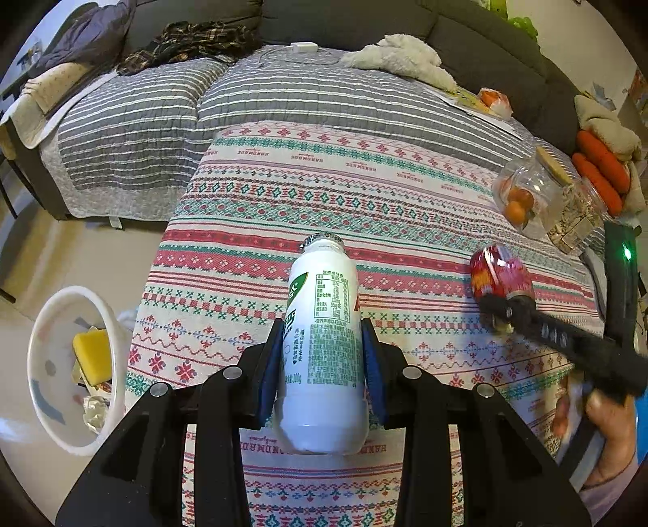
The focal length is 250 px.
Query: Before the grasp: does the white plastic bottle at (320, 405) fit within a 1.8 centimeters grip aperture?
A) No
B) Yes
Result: A
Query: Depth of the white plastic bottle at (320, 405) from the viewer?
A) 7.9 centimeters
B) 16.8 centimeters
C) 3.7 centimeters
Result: A
